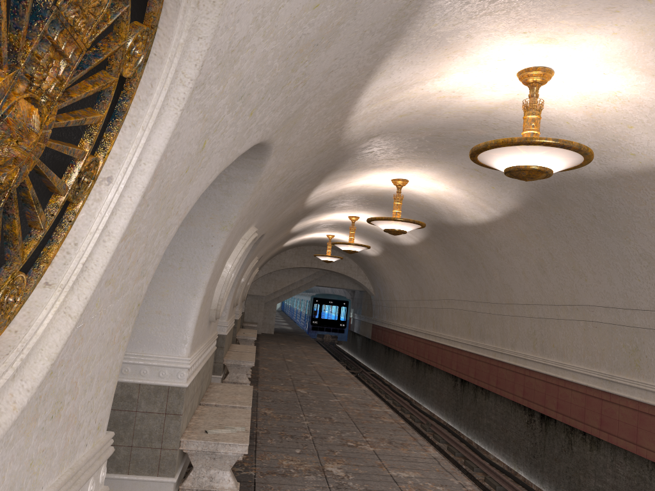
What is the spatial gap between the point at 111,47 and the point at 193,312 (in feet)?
13.9

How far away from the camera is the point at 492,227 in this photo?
1006 cm

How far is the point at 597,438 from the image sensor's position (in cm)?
831

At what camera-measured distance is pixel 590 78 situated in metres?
4.88

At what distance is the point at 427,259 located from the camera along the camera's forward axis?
14.8 meters

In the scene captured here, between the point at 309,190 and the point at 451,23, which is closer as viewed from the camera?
the point at 451,23

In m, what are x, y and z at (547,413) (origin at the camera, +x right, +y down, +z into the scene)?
(3.71, 2.85, 9.59)

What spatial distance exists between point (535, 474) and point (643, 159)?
646 centimetres

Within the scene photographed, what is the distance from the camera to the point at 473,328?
13.2 meters

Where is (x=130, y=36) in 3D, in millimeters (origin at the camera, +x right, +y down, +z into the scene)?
(-375, -399, 1079)

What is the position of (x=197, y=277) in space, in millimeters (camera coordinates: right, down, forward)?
(-1154, 286, 5029)

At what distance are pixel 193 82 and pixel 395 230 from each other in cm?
827

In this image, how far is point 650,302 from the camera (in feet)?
23.2

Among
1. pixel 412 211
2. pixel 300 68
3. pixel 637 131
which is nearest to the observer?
pixel 300 68

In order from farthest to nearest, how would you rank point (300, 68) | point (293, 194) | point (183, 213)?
point (293, 194) → point (300, 68) → point (183, 213)

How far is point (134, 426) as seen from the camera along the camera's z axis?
16.2ft

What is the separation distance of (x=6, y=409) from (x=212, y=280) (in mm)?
4349

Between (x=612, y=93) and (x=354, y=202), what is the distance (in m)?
7.40

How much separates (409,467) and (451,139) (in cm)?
401

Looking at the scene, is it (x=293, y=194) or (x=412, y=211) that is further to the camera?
(x=412, y=211)

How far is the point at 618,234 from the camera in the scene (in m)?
7.09

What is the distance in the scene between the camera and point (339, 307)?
3006 cm

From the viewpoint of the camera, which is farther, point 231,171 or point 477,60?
point 477,60
